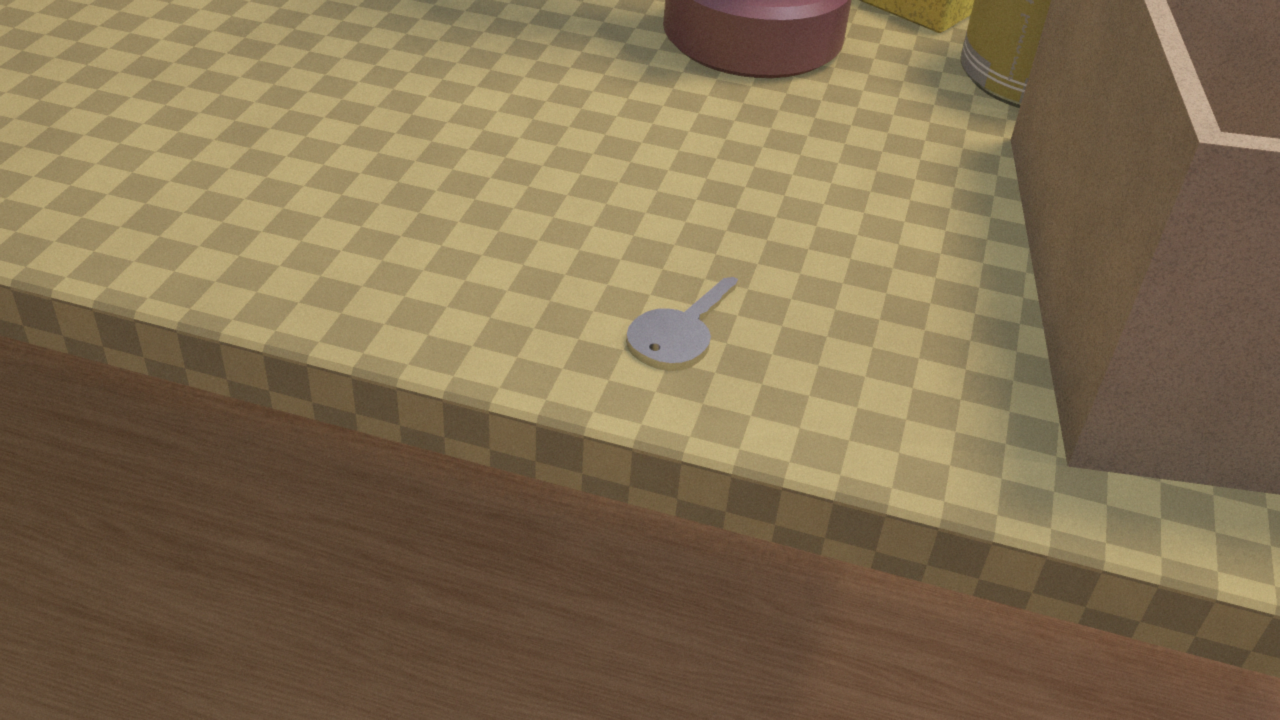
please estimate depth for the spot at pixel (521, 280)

18.1in

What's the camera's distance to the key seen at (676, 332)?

17.3in

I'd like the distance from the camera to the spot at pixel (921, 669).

51.2in

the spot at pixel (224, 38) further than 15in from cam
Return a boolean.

true

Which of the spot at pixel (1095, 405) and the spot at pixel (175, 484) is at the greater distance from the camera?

the spot at pixel (175, 484)

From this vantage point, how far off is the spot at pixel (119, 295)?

17.4in

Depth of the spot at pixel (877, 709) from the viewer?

49.7in

